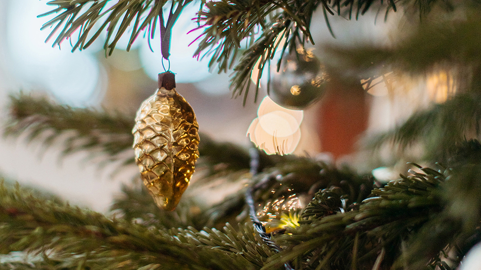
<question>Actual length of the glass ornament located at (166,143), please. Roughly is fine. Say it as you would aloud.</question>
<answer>eighty-five millimetres</answer>
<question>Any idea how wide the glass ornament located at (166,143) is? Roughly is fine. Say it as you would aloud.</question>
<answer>forty millimetres</answer>
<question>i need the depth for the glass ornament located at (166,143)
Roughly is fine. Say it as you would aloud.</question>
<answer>two hundred sixty-one millimetres</answer>
